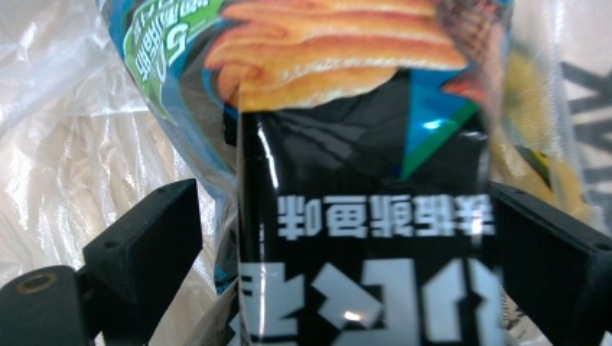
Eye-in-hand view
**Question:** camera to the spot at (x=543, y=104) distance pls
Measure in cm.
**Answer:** 13.2 cm

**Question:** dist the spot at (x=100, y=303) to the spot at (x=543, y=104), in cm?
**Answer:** 16.7 cm

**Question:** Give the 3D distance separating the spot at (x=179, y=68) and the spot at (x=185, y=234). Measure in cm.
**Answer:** 4.3 cm

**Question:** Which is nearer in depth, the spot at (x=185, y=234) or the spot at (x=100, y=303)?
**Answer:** The spot at (x=100, y=303)

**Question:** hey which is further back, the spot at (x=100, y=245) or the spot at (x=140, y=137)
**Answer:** The spot at (x=140, y=137)

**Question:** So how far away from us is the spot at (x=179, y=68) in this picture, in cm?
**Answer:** 7.4 cm

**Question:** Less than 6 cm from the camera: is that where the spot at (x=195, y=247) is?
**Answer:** No

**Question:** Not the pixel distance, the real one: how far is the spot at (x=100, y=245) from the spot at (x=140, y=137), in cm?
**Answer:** 9.8 cm

